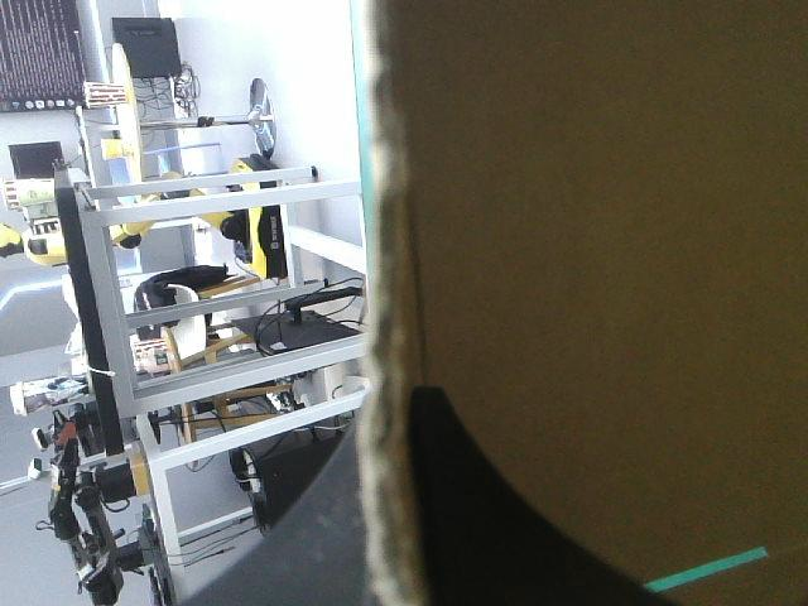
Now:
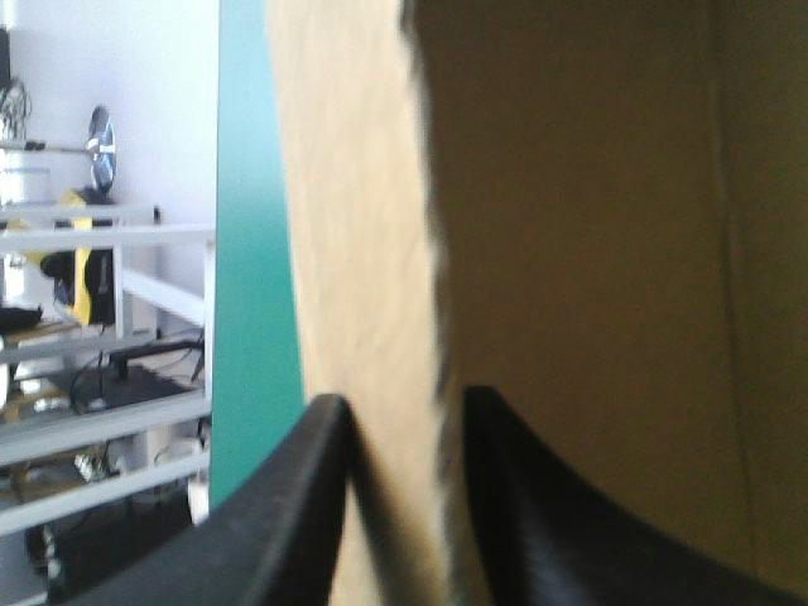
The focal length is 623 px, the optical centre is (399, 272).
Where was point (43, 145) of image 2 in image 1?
[212, 121]
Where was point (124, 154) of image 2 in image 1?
[281, 122]
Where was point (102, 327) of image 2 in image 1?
[278, 279]
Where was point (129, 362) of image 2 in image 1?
[302, 309]
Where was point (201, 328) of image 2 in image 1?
[362, 277]
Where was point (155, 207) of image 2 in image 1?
[312, 167]
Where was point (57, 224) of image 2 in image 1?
[230, 189]
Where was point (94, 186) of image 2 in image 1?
[258, 153]
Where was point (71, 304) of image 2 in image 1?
[249, 260]
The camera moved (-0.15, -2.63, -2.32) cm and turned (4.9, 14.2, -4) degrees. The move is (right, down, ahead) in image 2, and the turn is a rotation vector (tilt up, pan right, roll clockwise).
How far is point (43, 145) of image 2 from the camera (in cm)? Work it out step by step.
Same point in image 1: (212, 121)
Lens distortion: small
Without the rotation = (212, 121) rotated by (-4.9, -14.2, 4) degrees = (43, 144)
Shift in y = 144 - 145 = -1 px, too small to triangulate
Depth: about 327.5 cm
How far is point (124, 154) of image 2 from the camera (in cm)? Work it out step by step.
Same point in image 1: (281, 122)
Lens distortion: small
Without the rotation = (281, 122) rotated by (-4.9, -14.2, 4) degrees = (123, 154)
Shift in x = 123 - 124 = -1 px, too small to triangulate
Depth: about 289.5 cm
